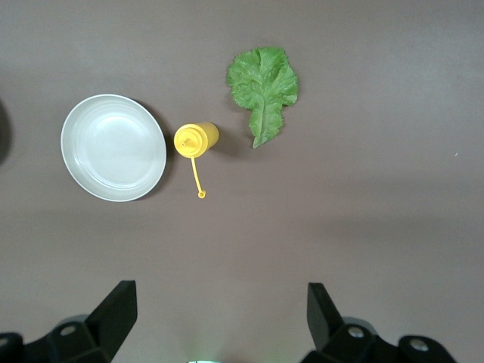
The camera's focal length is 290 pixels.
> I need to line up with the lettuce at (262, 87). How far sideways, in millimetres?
right: 46
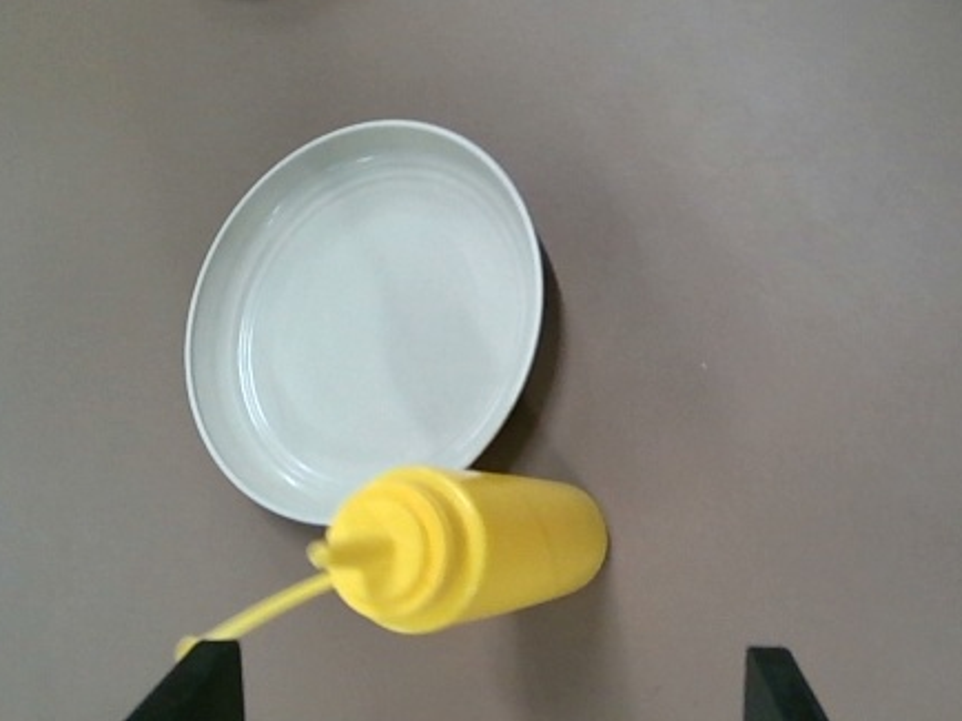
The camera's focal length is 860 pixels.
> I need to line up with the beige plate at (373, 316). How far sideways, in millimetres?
left: 77
